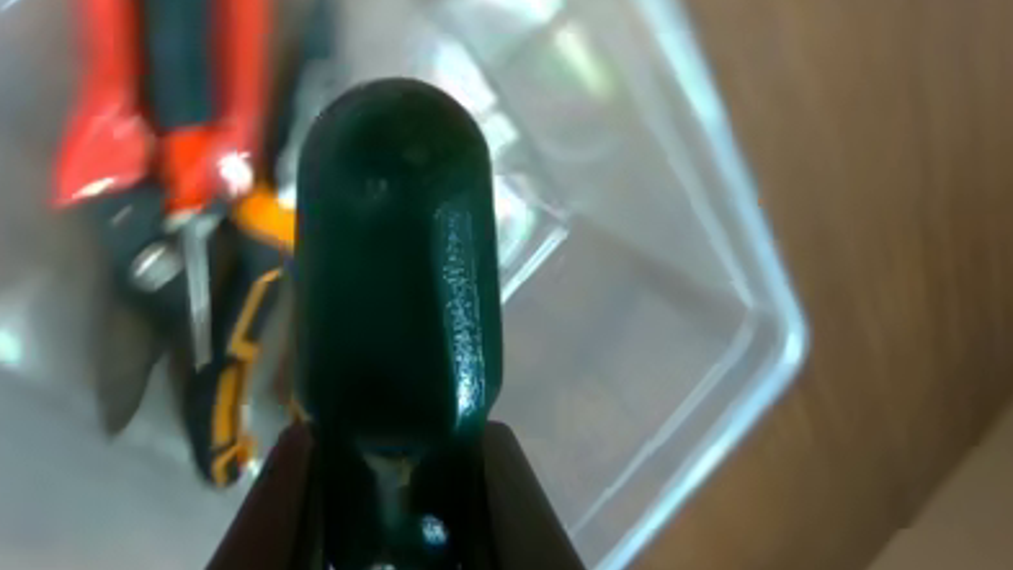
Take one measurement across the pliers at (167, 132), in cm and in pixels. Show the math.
Real size ≈ 5.0 cm
Edges: (62, 139), (265, 126)
Apparent size = sqrt((265 - 62)^2 + (139 - 126)^2) = 203 px
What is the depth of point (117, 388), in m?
0.249
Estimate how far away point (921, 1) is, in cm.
40.0
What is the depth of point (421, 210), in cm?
7.4
